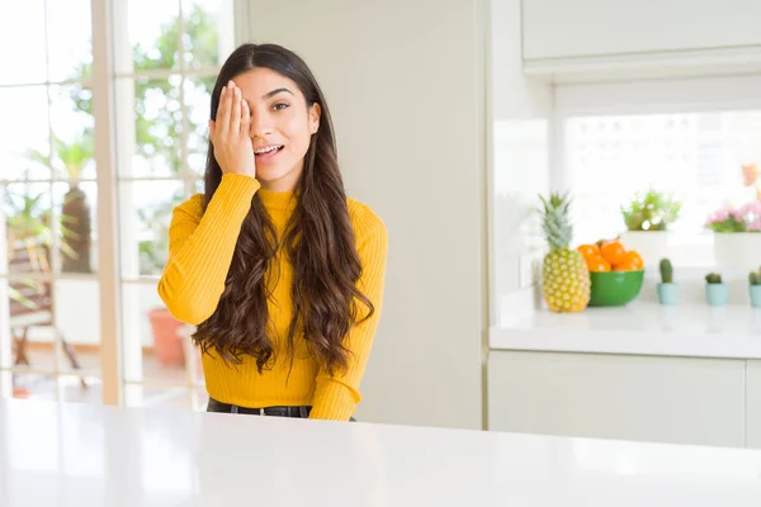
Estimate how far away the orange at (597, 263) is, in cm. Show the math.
Endpoints: (586, 264), (610, 264)
Real span ≈ 7.6 cm
Span in pixels = 610 - 586 = 24 px
Focal length ≈ 870 px
Depth = focal length × real span / span in pixels = 870 × 7.6 / 24 = 275.5 cm
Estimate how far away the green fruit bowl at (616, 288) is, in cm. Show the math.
Endpoints: (590, 288), (642, 286)
Real span ≈ 16.5 cm
Span in pixels = √((642 - 590)² + (288 - 286)²) = 52 px
Depth = focal length × real span / span in pixels = 870 × 16.5 / 52 = 276.1 cm
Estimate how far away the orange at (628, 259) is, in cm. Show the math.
Endpoints: (613, 266), (644, 265)
Real span ≈ 10.1 cm
Span in pixels = √((644 - 613)² + (266 - 265)²) = 31 px
Depth = focal length × real span / span in pixels = 870 × 10.1 / 31 = 283.5 cm
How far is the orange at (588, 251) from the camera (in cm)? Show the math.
Endpoints: (577, 250), (599, 250)
Real span ≈ 7.2 cm
Span in pixels = 599 - 577 = 22 px
Depth = focal length × real span / span in pixels = 870 × 7.2 / 22 = 284.7 cm
